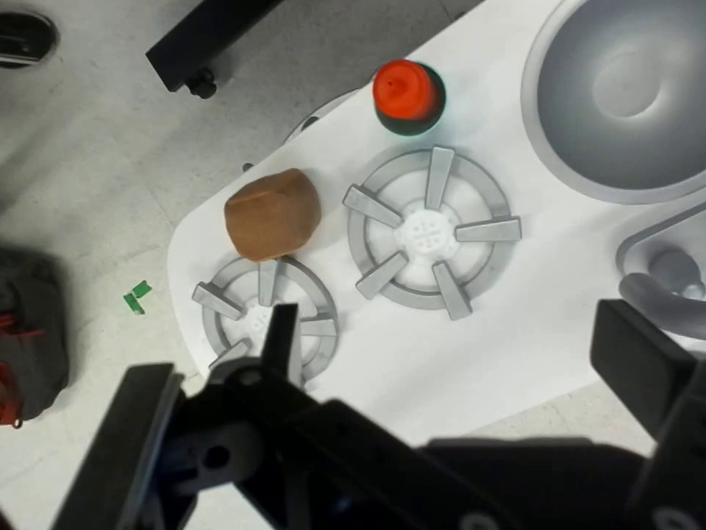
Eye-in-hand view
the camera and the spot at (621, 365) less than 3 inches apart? no
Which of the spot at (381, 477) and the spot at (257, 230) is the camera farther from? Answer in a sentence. The spot at (257, 230) is more distant.
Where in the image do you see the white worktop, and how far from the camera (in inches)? (507, 346), 18.5 inches
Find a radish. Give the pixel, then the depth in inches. I can't answer that: there isn't a radish in the photo.
